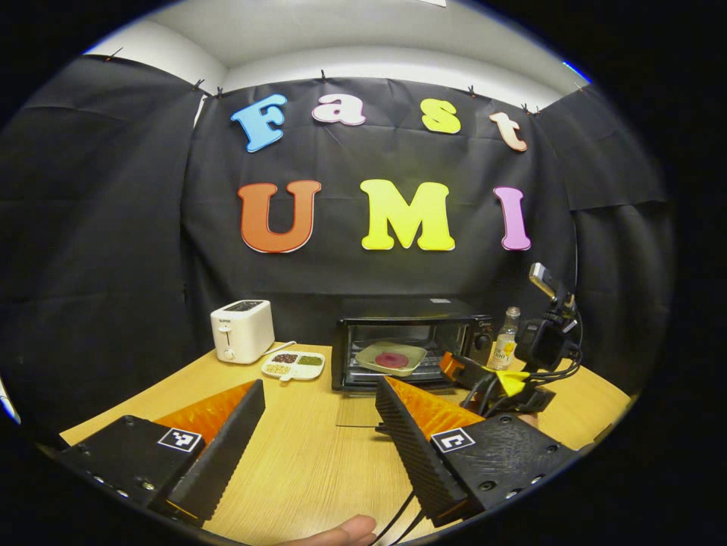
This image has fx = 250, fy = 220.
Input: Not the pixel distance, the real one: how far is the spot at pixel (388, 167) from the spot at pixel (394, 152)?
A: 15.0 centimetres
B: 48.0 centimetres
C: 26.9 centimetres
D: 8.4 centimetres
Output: D
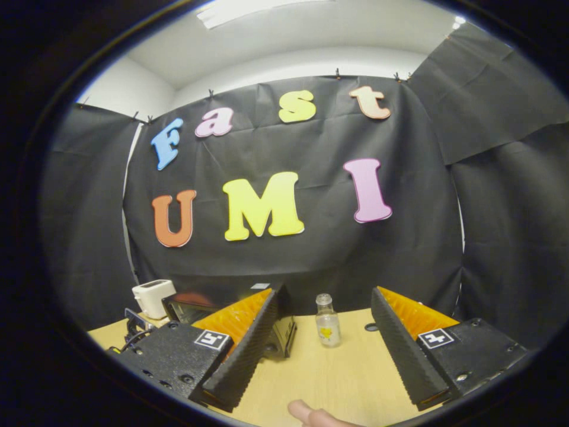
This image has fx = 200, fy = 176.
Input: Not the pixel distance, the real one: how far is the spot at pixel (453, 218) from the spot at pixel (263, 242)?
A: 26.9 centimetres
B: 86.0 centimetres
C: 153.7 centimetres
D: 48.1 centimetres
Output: B
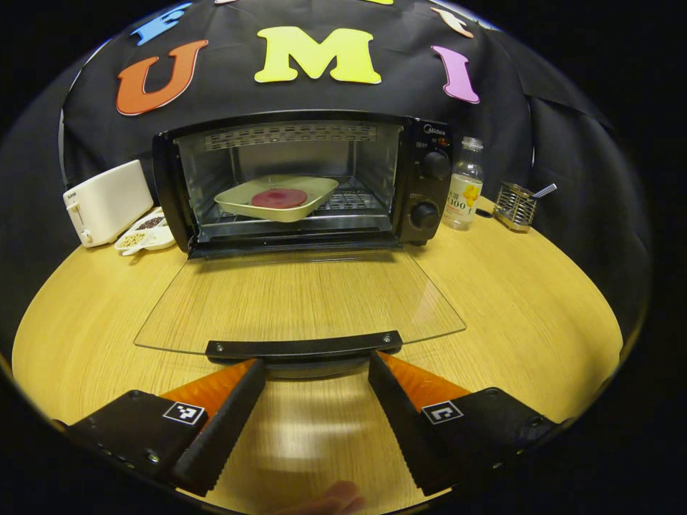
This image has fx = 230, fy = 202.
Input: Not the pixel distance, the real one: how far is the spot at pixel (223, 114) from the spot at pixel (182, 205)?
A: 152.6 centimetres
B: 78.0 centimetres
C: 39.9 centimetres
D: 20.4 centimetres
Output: C
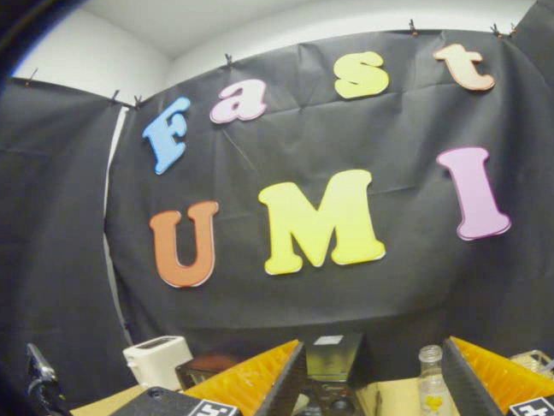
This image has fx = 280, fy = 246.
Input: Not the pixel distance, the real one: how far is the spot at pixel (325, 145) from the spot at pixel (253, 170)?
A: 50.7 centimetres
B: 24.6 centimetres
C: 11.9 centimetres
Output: B
